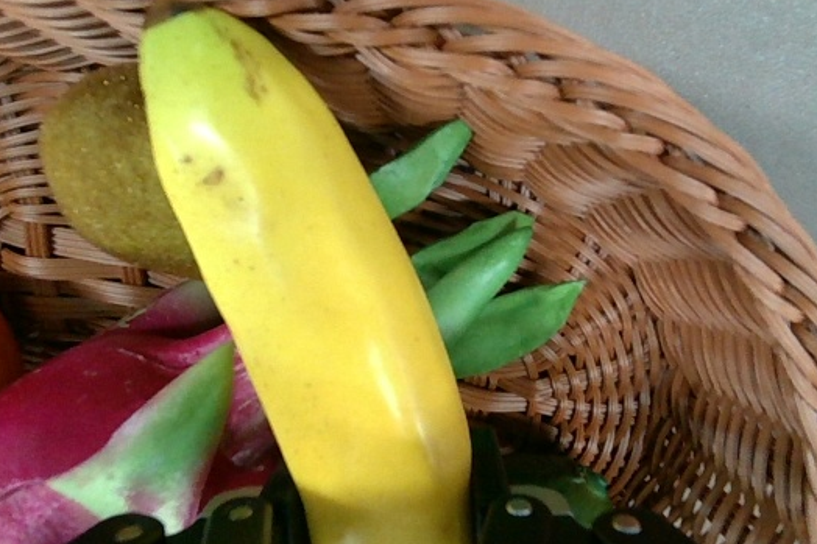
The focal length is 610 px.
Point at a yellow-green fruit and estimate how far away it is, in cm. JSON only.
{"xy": [97, 161], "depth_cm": 13.6}
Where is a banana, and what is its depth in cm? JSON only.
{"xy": [298, 250], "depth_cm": 10.4}
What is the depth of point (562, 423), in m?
0.20
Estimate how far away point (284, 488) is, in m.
0.12
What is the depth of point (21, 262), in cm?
20.4
